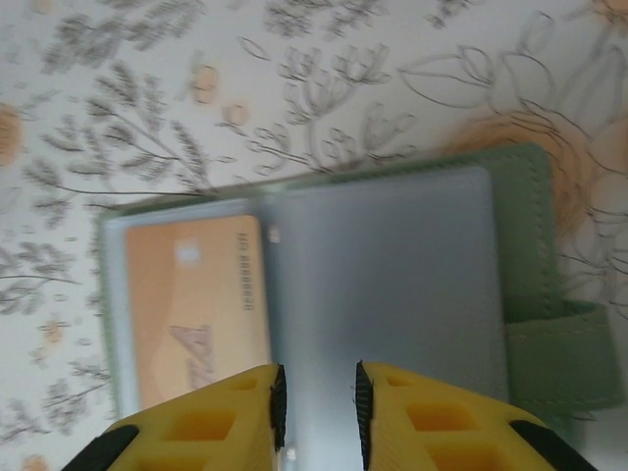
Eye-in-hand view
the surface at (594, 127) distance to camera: 9.6 centimeters
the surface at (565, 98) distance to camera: 9.8 centimeters
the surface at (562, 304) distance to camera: 9.6 centimeters
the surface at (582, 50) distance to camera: 9.6 centimeters
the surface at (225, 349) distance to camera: 12.5 centimeters
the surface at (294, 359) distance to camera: 11.8 centimeters
